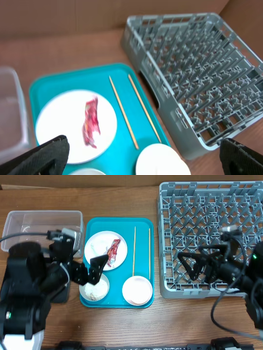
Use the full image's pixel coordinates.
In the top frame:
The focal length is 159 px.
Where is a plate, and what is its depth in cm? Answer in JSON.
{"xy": [74, 123], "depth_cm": 40.6}
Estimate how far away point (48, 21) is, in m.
0.492
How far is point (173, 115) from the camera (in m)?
0.444
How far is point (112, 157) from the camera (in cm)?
39.5
